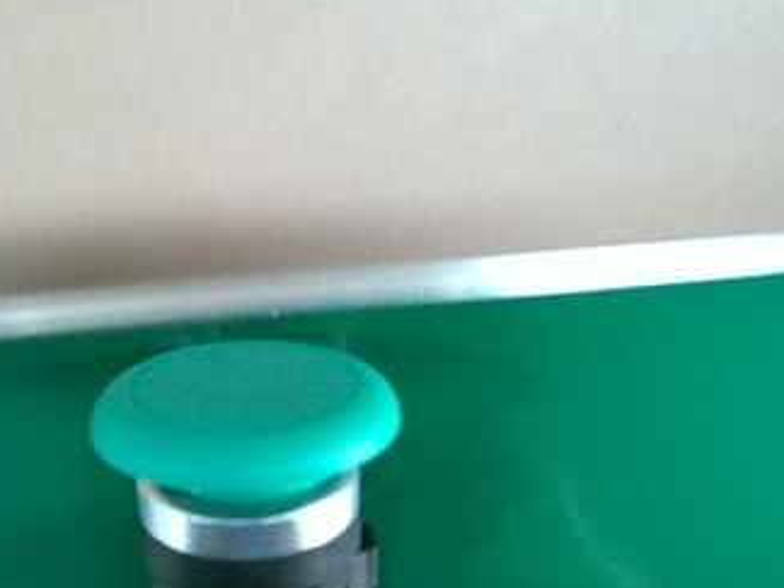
The breadth of the green button is about 3.7 centimeters.
The range from the camera to the green button is 11.0 centimeters.
